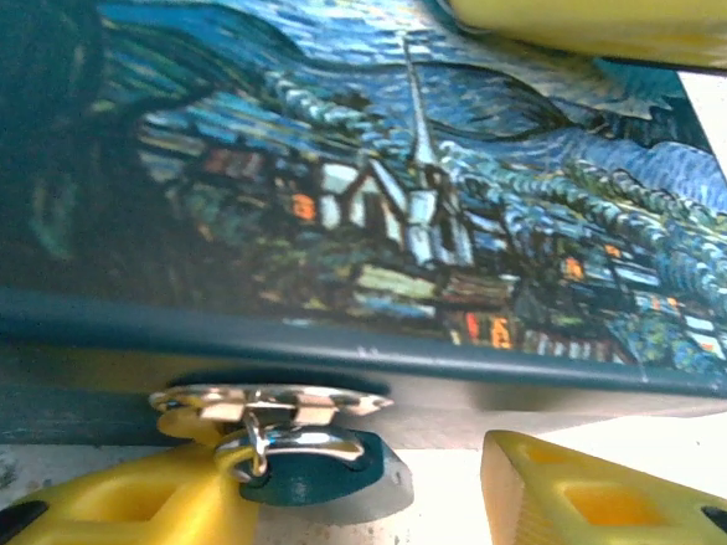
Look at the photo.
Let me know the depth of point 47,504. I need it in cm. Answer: 6.3
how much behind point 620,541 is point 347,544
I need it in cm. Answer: 5.1
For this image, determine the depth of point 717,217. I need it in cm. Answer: 8.8
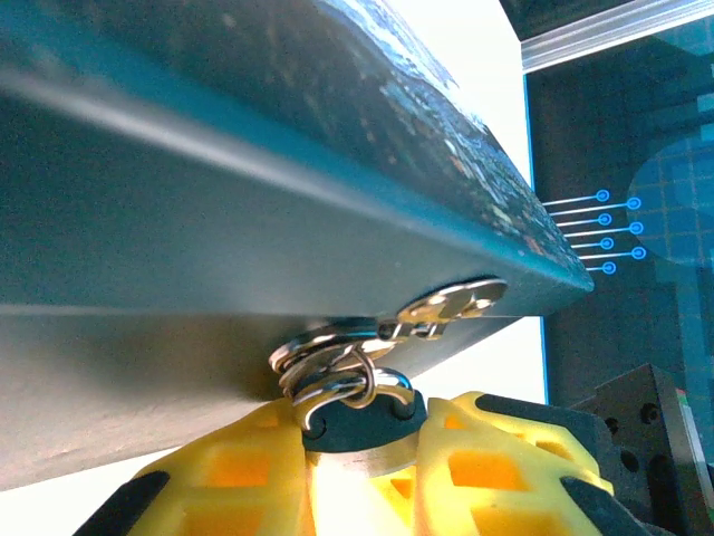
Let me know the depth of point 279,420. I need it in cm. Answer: 7.9
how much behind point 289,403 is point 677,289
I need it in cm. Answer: 51.5
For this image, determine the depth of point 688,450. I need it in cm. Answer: 12.3
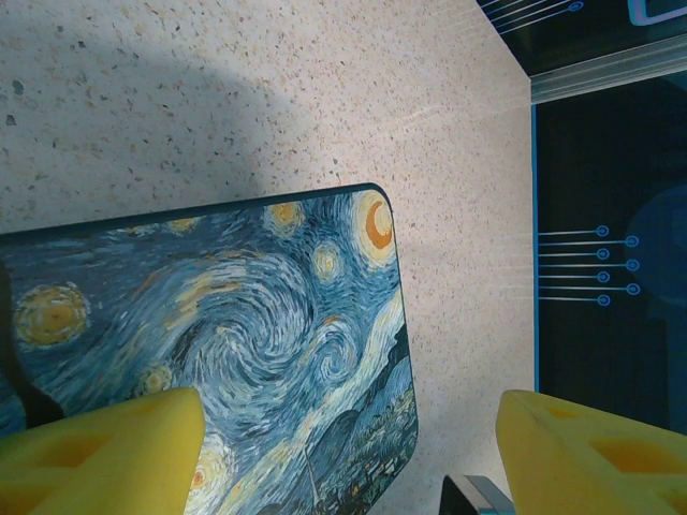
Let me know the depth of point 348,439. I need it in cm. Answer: 15.5
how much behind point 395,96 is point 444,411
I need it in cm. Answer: 5.7
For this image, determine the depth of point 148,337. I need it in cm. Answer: 9.7
